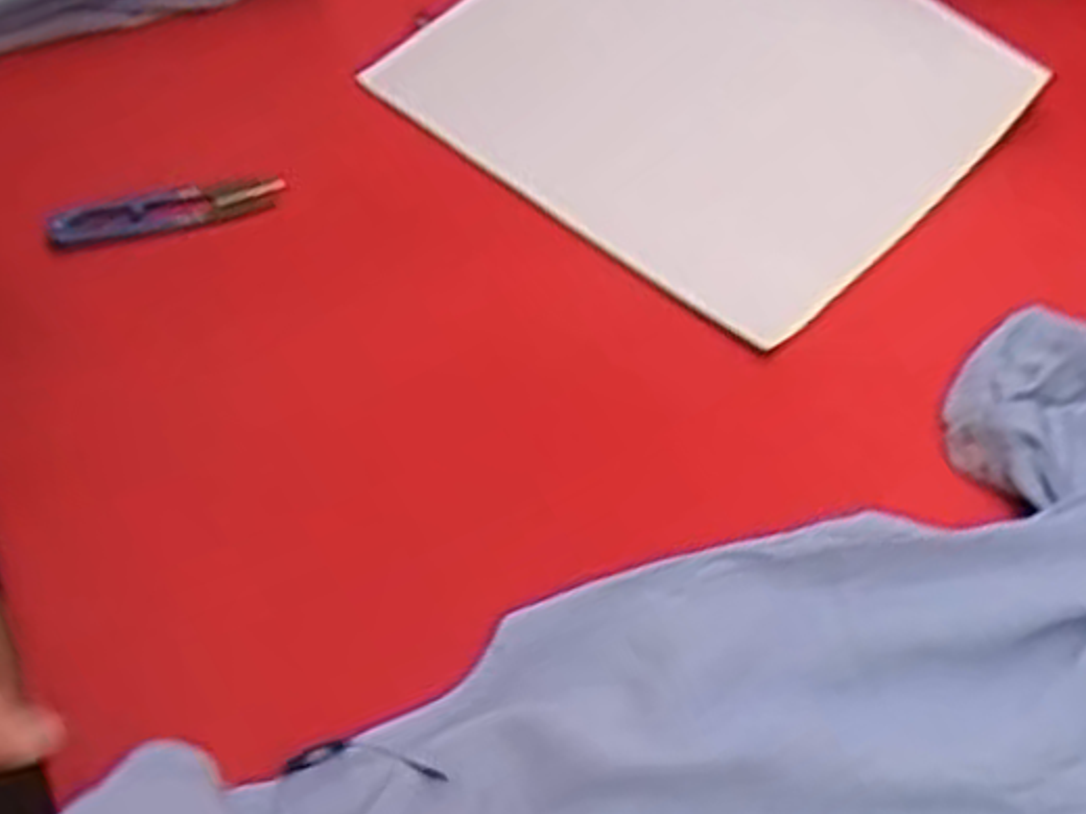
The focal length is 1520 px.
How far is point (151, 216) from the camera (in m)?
0.681
